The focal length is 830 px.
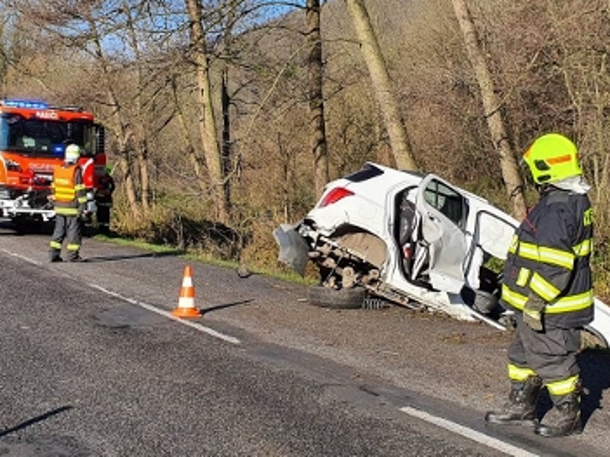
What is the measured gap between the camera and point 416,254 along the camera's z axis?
8.88m

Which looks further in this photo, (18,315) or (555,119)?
(555,119)

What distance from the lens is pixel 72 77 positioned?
2670cm

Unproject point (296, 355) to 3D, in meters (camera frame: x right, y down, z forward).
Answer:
(-0.08, 1.12, 7.31)

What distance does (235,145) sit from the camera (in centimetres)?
1809

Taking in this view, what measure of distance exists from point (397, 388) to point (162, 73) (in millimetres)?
9821

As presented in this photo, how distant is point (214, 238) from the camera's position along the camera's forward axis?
19.6 metres

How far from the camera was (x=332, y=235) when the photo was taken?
31.2 feet

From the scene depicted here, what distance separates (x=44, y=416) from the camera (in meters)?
5.30

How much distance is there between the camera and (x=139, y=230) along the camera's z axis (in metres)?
22.5

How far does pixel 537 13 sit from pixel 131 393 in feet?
36.6

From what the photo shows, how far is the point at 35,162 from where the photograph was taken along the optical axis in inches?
697

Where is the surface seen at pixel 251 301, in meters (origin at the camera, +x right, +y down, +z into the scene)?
(-0.68, 0.92, 10.48)

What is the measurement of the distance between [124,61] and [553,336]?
13.5 meters

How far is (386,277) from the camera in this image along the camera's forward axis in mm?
8951

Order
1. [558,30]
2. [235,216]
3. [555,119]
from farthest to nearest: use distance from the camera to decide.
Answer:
[235,216] → [555,119] → [558,30]

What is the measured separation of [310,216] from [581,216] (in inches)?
188

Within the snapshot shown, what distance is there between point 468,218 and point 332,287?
1.91m

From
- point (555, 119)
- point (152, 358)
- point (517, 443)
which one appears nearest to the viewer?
point (517, 443)

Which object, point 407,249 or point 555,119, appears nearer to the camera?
point 407,249

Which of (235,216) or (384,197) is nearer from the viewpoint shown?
(384,197)

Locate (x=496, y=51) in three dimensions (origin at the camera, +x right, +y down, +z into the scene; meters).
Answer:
(3.42, -3.17, 14.82)

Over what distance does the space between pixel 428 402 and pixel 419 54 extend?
16.1 meters
